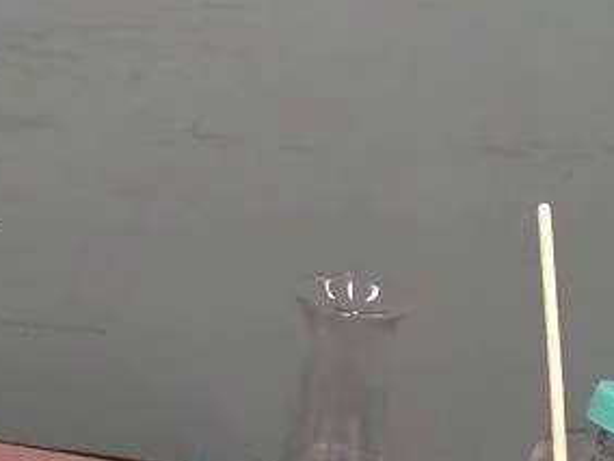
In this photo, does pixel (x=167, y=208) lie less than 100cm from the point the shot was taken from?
Yes.
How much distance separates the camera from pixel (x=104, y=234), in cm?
Approximately 72.1cm.
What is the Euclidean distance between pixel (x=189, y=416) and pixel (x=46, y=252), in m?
Approximately 0.195m.
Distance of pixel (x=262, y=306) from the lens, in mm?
Approximately 726mm.
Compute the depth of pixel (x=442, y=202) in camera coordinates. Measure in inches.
Approximately 27.4in.
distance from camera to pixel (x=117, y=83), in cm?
Approximately 69.0cm.
